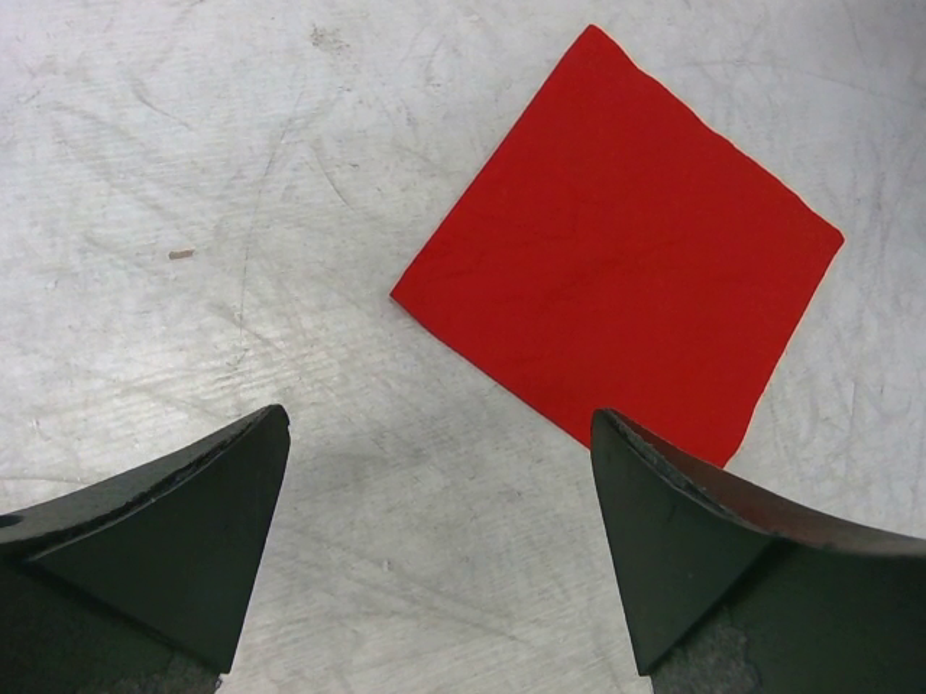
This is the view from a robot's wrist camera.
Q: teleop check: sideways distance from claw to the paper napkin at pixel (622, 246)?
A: The lateral shift required before the jaws line up with the paper napkin at pixel (622, 246) is 9.1 cm right.
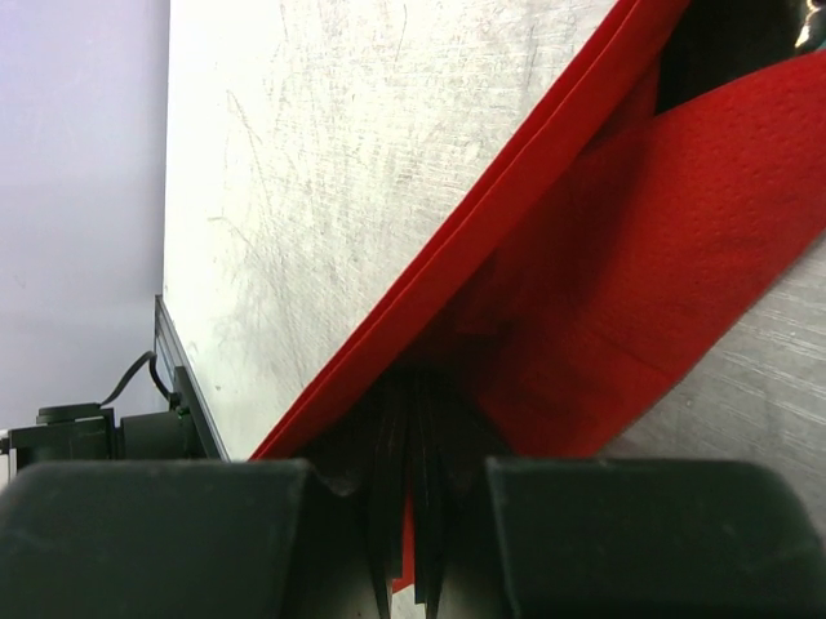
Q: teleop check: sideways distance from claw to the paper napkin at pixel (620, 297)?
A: The lateral shift required before the jaws line up with the paper napkin at pixel (620, 297) is 4.5 cm right.
